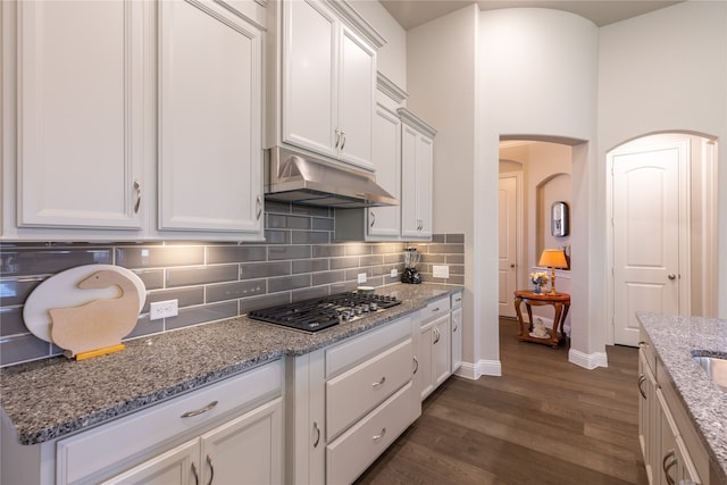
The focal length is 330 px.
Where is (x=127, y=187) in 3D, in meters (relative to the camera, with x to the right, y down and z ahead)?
(-0.83, -0.19, 1.15)

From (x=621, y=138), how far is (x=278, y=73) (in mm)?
3785

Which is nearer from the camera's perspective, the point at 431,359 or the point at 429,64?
the point at 431,359

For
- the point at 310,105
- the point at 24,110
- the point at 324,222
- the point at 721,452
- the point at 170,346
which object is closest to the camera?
the point at 721,452

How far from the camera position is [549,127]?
3387mm

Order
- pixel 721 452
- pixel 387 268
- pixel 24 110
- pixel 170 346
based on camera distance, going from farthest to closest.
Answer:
pixel 387 268
pixel 170 346
pixel 24 110
pixel 721 452

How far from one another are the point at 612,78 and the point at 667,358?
3598 mm

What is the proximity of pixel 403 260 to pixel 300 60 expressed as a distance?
2247 millimetres

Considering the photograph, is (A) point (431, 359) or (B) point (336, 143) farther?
(A) point (431, 359)

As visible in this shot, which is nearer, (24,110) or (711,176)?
(24,110)

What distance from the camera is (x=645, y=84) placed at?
11.3 feet

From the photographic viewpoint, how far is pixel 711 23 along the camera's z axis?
3.19 metres

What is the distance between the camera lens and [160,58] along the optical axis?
1.23m

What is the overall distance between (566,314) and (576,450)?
2602mm

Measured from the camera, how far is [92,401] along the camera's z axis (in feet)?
2.89

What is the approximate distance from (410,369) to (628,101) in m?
3.74

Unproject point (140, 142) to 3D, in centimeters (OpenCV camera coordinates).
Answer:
(-81, -36, 118)

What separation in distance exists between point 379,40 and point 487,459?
2905 millimetres

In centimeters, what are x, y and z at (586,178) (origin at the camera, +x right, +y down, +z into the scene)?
(246, -70, 359)

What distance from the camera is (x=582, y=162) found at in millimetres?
3633

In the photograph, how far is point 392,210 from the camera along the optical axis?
8.93 ft

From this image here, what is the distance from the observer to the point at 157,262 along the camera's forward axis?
4.87ft

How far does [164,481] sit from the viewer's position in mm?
1002
